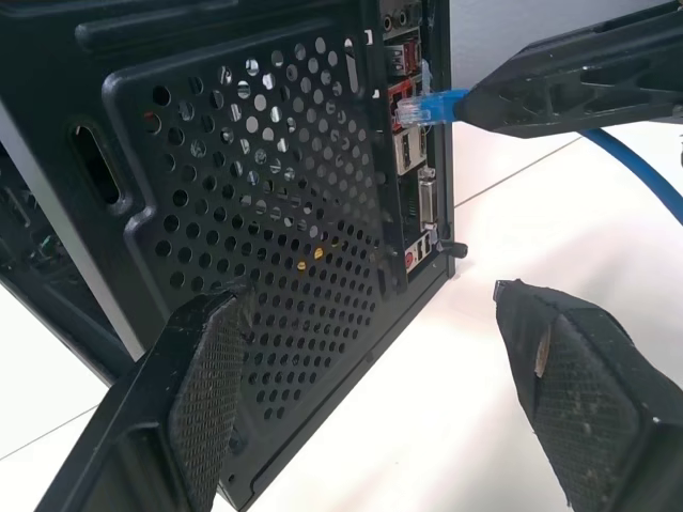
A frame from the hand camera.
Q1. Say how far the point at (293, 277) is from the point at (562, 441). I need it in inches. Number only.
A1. 4

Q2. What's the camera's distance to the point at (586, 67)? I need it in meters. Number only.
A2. 0.12

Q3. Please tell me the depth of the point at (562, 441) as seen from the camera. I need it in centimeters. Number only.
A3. 7

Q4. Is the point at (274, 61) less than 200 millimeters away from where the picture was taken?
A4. yes

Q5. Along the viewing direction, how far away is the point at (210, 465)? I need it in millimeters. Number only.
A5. 71

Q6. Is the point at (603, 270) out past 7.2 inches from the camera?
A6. yes

